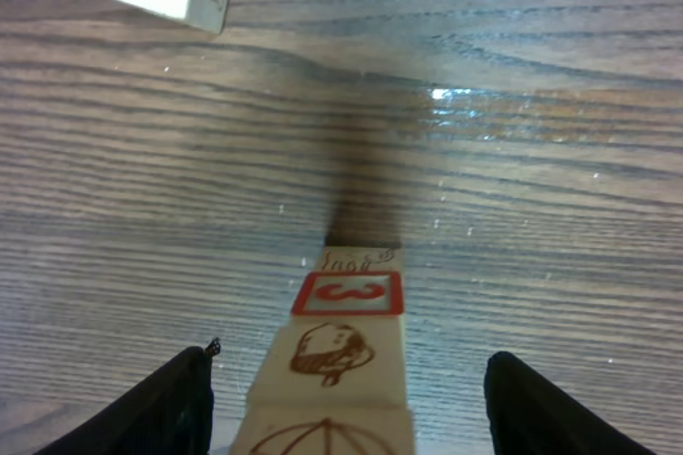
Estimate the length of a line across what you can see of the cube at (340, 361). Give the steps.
Real size ≈ 3.0 cm
Edge pixels: (265, 361), (404, 361)
Size in the image = 404 - 265 = 139 px
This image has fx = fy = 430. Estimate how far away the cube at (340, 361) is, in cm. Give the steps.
Depth = focal length * real size / size in the image = 430 * 3.0 / 139 = 9.3 cm
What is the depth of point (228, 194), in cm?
16.4
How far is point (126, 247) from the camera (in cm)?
17.3
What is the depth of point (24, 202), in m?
0.171
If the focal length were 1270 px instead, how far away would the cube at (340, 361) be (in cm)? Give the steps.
Depth = focal length * real size / size in the image = 1270 * 3.0 / 139 = 27.4 cm
